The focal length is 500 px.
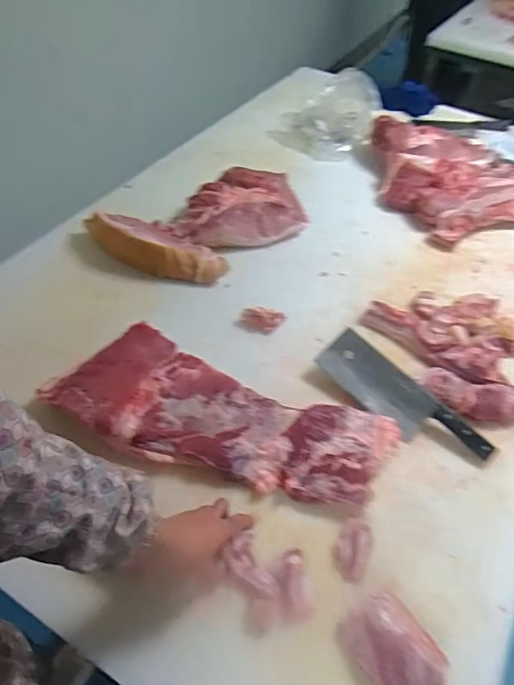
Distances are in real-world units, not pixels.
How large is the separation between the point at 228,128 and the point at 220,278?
72.6 cm

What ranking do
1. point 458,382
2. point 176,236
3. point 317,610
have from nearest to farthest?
1. point 317,610
2. point 458,382
3. point 176,236

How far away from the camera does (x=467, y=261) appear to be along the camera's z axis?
125.0cm

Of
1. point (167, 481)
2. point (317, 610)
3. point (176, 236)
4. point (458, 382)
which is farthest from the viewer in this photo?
point (176, 236)

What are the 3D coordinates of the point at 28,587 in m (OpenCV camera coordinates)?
(-0.310, 0.333, 0.680)

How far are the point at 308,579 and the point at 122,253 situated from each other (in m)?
0.821

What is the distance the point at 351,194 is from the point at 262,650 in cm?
117.5

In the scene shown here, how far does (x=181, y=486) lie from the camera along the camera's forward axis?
32.85 inches

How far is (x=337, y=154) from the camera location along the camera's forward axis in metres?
1.551

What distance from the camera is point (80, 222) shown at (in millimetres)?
1226

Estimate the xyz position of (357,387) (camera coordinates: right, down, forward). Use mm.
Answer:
(189, 84, 949)

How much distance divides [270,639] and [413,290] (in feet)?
2.594

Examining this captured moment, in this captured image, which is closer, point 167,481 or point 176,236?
point 167,481

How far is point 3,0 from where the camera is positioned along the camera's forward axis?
110.5 centimetres

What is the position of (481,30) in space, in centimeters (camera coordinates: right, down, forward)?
(94.3, -130.8, 210.5)

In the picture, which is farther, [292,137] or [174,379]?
[292,137]

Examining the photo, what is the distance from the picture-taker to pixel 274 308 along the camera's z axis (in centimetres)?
111.8

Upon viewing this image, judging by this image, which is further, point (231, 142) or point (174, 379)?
point (231, 142)

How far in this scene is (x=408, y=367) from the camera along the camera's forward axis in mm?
989

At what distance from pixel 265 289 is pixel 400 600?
685 mm

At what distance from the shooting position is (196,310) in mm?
1097

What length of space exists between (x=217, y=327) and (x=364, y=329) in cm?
31.3

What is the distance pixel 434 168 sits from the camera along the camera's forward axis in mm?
1370
